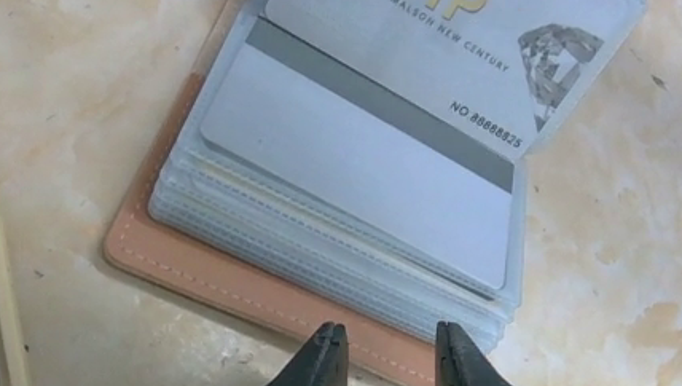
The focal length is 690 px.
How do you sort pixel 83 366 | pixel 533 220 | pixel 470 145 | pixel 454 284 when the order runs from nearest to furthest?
pixel 83 366 → pixel 454 284 → pixel 470 145 → pixel 533 220

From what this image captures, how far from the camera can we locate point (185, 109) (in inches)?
7.30

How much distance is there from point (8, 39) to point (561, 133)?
0.17m

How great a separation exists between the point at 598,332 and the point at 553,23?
9.9 centimetres

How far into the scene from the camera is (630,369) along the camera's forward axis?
0.21 m

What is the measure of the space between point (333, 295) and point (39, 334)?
0.219ft

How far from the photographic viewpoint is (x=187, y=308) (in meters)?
0.17

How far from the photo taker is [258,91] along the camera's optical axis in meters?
0.17

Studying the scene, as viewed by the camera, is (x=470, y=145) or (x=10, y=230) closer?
(x=10, y=230)

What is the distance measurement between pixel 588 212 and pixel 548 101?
0.06 metres

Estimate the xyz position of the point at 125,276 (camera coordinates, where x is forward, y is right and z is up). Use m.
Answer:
(0.164, -0.050, -0.020)

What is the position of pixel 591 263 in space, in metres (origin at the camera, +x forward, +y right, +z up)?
(0.225, 0.085, -0.024)

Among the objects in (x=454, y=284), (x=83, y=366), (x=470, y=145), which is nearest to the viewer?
(x=83, y=366)

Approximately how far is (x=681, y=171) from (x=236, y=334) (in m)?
0.19

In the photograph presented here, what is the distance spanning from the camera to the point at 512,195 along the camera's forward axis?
0.20 m

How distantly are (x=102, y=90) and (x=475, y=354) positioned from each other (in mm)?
116

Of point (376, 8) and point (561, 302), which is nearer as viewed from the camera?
point (376, 8)

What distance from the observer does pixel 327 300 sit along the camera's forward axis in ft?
0.56

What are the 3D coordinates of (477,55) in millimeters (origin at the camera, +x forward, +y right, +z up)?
(190, 38, 38)

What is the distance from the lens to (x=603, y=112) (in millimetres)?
256

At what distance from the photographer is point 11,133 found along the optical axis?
167mm

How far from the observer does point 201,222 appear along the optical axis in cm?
16.1

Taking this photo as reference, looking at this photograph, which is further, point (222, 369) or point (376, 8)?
point (376, 8)
